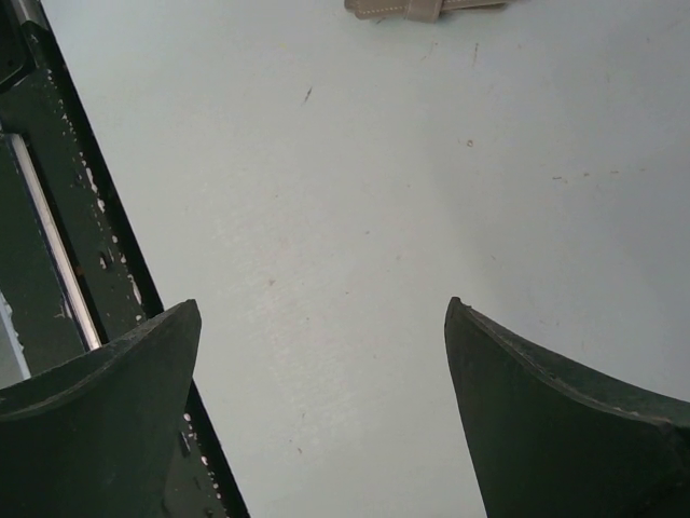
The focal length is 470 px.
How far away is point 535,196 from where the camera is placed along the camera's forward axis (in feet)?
0.958

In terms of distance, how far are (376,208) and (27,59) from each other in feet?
1.033

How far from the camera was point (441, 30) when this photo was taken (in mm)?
306

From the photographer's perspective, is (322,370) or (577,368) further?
(322,370)

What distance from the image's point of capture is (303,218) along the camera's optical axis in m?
0.324

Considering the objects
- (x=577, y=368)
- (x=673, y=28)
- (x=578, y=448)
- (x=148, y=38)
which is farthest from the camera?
(x=148, y=38)

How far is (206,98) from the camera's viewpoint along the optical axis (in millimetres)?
342

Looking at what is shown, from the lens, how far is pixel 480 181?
0.299 metres

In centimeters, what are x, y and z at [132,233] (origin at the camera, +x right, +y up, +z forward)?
(-16.7, 2.0, 35.6)

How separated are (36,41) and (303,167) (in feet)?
0.861

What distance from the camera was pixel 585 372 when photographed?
9.2cm

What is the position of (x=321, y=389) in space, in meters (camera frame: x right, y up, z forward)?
(-0.016, -0.089, 0.318)

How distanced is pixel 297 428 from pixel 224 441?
0.057 meters

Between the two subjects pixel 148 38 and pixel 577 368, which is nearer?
pixel 577 368

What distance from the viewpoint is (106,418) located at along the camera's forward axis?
83mm

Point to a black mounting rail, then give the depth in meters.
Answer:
(49, 216), 0.367 meters

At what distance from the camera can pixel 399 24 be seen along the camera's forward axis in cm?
31.3

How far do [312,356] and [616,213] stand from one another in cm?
21.0
